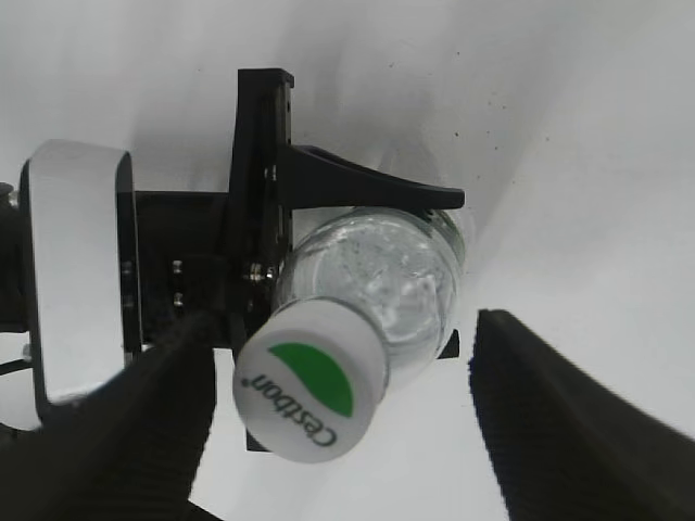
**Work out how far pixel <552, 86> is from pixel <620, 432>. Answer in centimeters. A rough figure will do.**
20

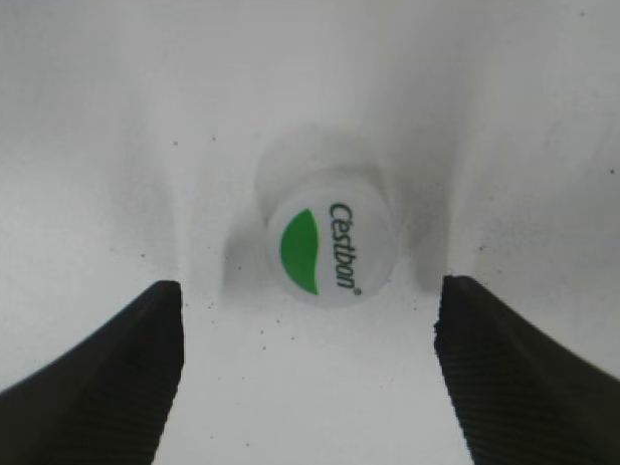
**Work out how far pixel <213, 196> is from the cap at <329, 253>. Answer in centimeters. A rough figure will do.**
3

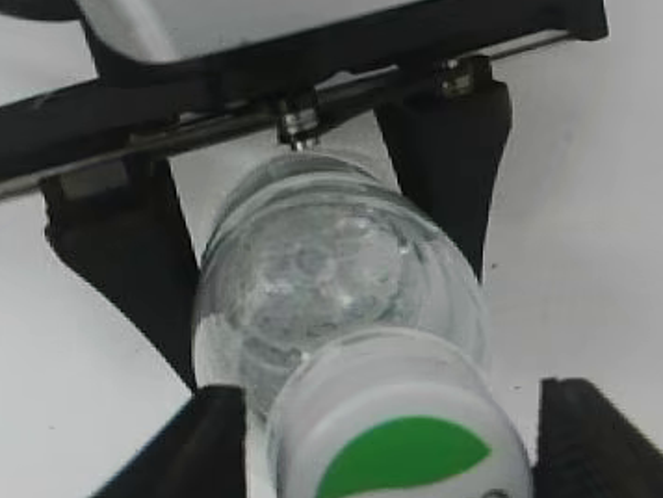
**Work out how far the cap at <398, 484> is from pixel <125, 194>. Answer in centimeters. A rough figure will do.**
11

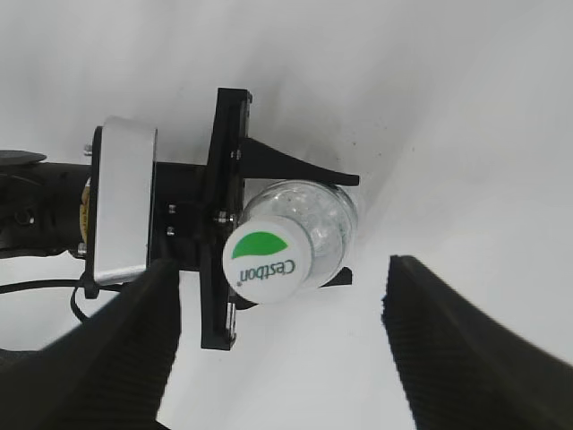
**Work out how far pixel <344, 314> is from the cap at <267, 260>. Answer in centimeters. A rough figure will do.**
19

